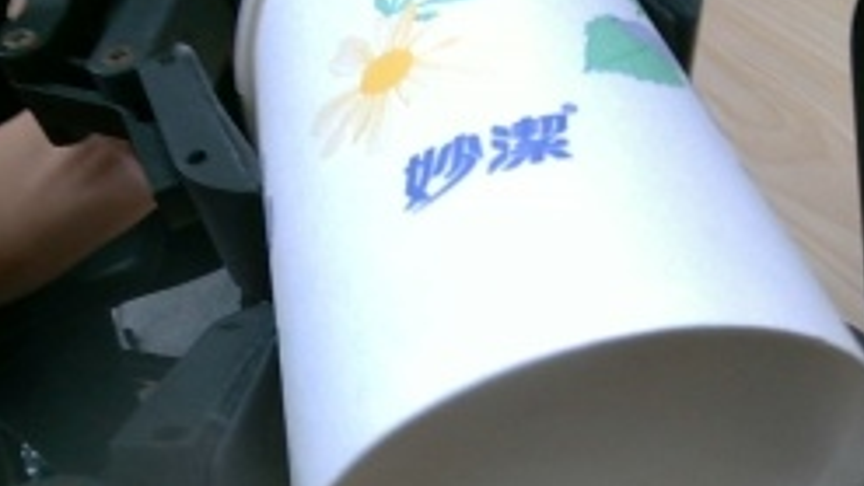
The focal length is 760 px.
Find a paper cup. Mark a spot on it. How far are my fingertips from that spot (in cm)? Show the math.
Where the fingertips would meet: at (513, 351), depth ≈ 11.2 cm
Paper cup: at (592, 400), depth ≈ 5.7 cm
Forward = object depth - fingertip depth = 5.7 - 11.2 = -5.5 cm
Right of the fingertips ≈ 0.2 cm
Down from the fingertips ≈ 0.0 cm
Total distance = √(forward² + right² + down²) = √((-5.5)² + 0.2² + 0.0²) = 5.5 cm
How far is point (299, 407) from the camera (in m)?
0.065
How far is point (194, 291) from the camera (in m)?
1.722
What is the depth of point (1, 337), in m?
0.404
